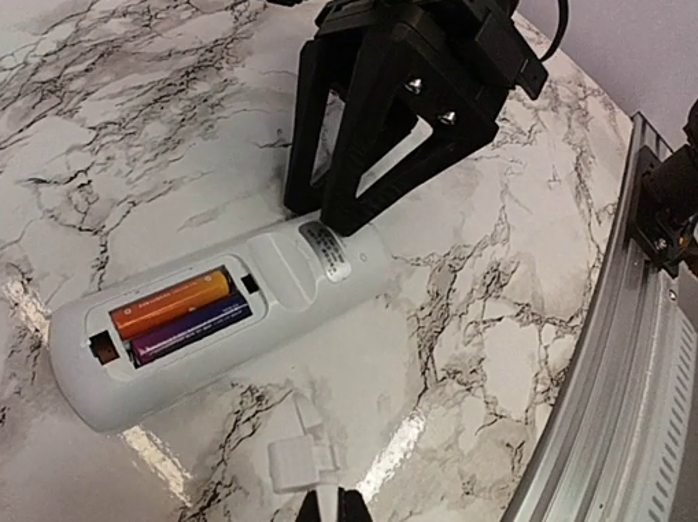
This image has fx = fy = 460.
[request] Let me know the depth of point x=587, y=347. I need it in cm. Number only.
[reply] 25.4
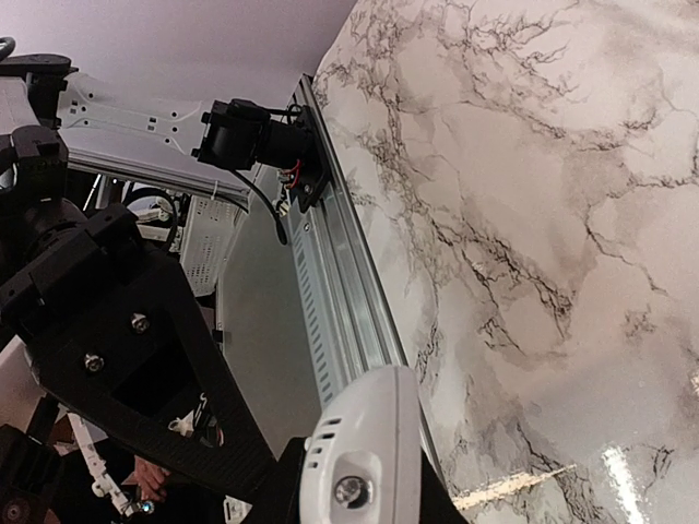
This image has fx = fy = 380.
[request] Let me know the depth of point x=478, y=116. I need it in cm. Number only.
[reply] 23.5
